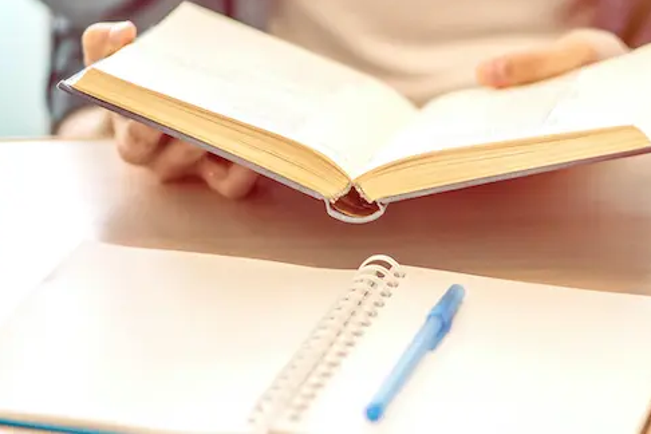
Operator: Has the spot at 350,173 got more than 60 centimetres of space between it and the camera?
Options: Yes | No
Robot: Yes
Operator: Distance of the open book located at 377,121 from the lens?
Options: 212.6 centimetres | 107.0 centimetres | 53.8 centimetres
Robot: 107.0 centimetres
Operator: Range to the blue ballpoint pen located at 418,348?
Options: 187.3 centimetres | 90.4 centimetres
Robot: 90.4 centimetres
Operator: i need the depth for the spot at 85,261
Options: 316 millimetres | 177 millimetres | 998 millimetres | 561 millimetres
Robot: 998 millimetres
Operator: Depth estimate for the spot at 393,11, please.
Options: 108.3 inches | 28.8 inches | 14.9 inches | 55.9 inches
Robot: 55.9 inches
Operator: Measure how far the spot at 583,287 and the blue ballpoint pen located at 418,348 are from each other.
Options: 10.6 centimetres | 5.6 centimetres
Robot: 10.6 centimetres
